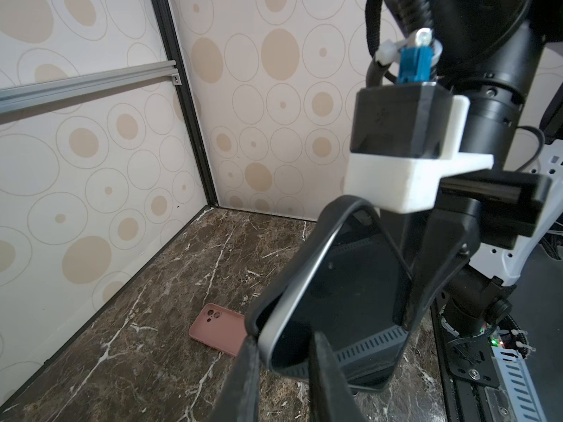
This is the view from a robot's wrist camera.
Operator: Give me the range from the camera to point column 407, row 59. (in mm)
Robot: 92
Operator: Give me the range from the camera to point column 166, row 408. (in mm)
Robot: 394
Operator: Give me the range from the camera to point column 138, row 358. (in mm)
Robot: 463
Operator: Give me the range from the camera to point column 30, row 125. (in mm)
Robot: 438
